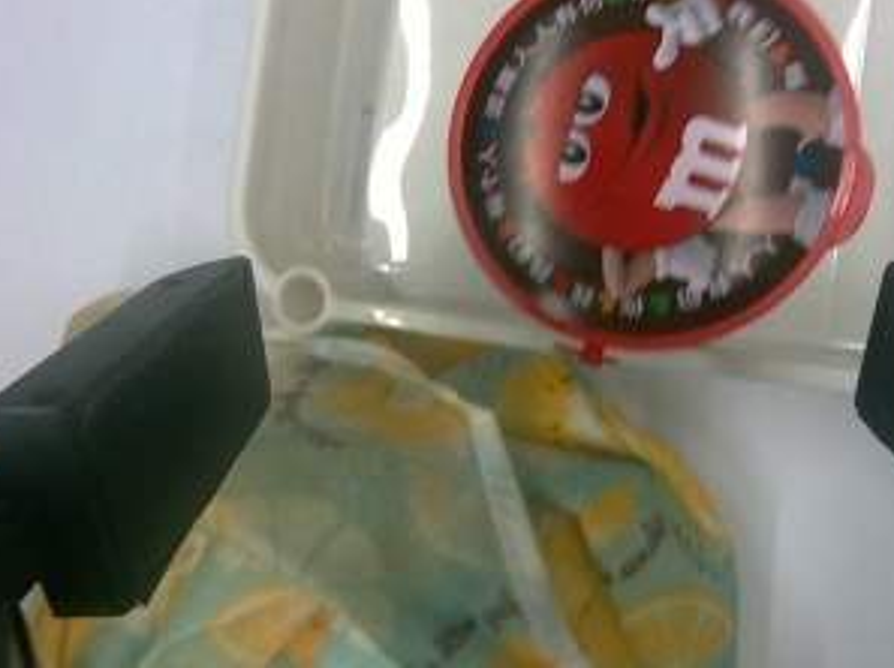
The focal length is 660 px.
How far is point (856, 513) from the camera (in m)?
0.168
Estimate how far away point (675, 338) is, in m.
0.102
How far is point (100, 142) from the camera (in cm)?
21.8
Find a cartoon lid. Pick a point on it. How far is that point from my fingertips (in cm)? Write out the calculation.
Where the fingertips would meet: pixel (576, 318), depth ≈ 11.2 cm
Cartoon lid: pixel (660, 173), depth ≈ 10.2 cm
Ahead = object depth - fingertip depth = 10.2 - 11.2 = -1.0 cm
Right of the fingertips ≈ 1.2 cm
Down from the fingertips ≈ -2.3 cm
Total distance = √(ahead² + right² + down²) = √((-1.0)² + 1.2² + (-2.3)²) = 2.8 cm
